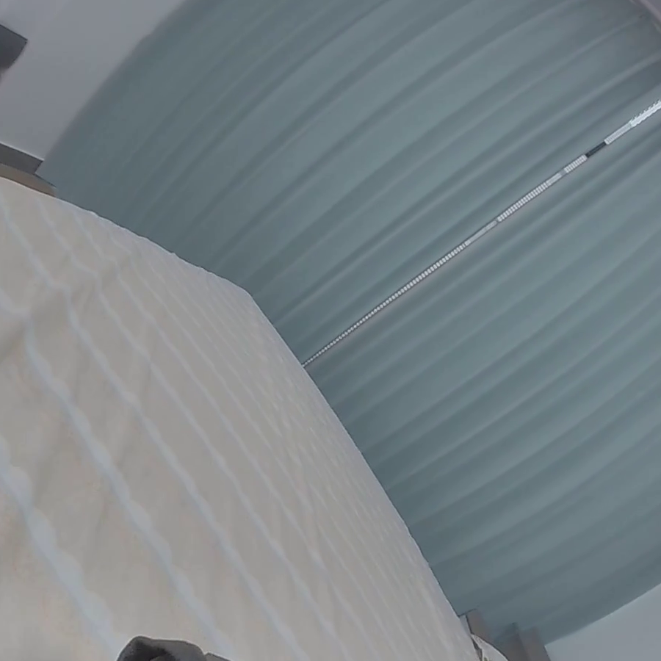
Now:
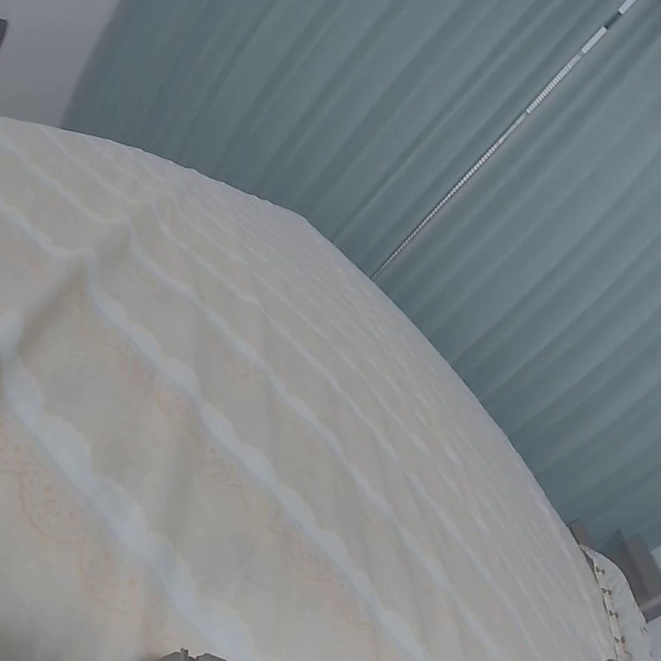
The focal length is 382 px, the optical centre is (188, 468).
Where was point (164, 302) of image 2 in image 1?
[33, 404]
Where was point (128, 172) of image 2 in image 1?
[64, 244]
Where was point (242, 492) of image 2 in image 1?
[44, 595]
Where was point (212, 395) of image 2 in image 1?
[45, 503]
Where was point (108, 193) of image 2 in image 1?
[30, 271]
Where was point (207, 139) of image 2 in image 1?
[183, 198]
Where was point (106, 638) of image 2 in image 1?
out of view
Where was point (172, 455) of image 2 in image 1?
out of view
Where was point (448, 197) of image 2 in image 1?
[392, 296]
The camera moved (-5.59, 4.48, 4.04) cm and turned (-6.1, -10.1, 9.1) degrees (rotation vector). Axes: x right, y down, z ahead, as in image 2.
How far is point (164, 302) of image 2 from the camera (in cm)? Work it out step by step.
Same point in image 1: (33, 404)
Lens distortion: too large to triangulate
Estimated depth ≈ 22.6 cm
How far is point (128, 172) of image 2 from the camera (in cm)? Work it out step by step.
Same point in image 1: (64, 244)
Lens distortion: too large to triangulate
Estimated depth ≈ 37.6 cm
